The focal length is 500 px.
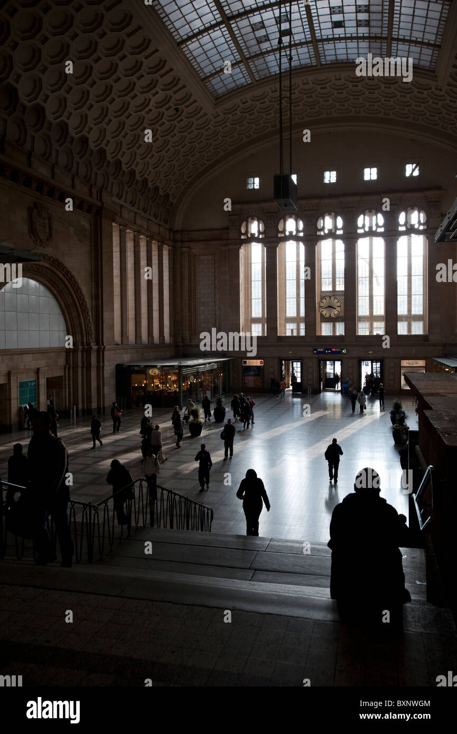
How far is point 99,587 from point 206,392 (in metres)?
24.7

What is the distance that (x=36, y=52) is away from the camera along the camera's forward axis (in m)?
18.3

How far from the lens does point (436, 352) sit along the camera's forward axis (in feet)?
104

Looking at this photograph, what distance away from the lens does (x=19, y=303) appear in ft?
67.2

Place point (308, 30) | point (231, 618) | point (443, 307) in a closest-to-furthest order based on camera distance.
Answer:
point (231, 618) < point (308, 30) < point (443, 307)

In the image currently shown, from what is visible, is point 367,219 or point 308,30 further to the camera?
point 367,219

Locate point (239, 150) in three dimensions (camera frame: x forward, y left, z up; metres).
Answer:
(34.09, -0.71, 14.66)

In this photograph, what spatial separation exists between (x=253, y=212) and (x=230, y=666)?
3354 centimetres

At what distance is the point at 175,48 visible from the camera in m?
23.2

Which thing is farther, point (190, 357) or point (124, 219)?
point (190, 357)

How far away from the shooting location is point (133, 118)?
83.5ft

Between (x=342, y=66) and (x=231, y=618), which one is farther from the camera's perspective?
(x=342, y=66)

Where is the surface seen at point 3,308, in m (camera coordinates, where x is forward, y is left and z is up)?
(19.50, 8.68, 2.28)

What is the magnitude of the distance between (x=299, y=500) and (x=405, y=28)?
79.7ft

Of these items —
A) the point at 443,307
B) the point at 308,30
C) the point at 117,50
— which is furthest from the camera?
the point at 443,307

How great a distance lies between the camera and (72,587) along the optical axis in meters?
4.29

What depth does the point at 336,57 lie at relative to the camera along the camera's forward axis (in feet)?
91.1

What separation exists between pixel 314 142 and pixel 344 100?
318 cm

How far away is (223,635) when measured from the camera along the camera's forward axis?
347 cm

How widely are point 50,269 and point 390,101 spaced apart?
2224 centimetres

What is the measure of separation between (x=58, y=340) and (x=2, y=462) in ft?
32.6

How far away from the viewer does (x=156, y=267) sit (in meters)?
33.0

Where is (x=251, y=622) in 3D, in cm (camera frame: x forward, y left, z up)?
(363, -16, -184)
